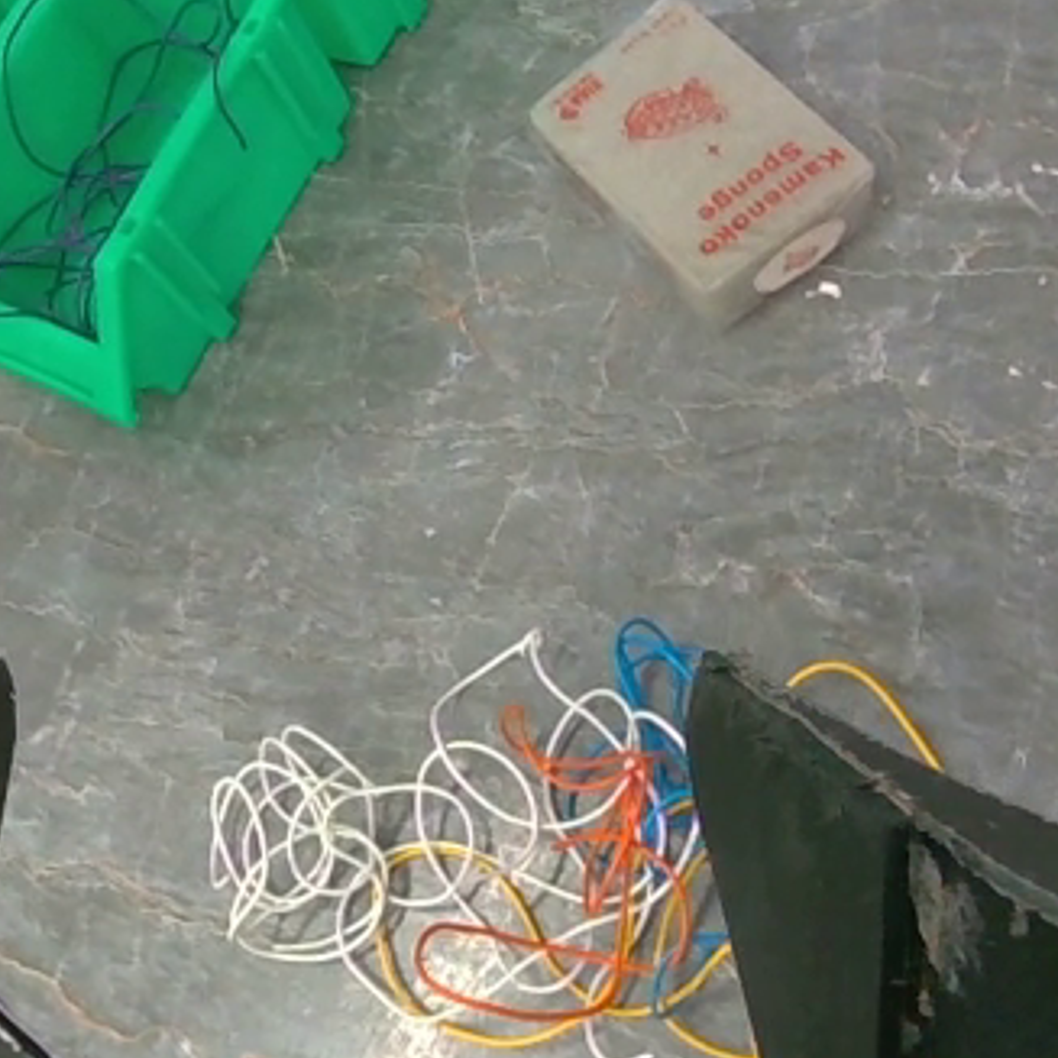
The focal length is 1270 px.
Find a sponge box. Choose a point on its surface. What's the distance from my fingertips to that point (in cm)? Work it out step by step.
Where the fingertips would meet: at (344, 694), depth ≈ 14.9 cm
Sponge box: at (674, 124), depth ≈ 43.2 cm
Ahead = object depth − fingertip depth = 43.2 − 14.9 = 28.3 cm
Right of the fingertips ≈ 10.9 cm
Down from the fingertips ≈ -16.0 cm
Straight-line distance = √(ahead² + right² + down²) = √(28.3² + 10.9² + (-16.0)²) = 34.3 cm
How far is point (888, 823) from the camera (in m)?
0.095
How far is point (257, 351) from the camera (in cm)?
50.3
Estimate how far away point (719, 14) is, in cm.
47.7
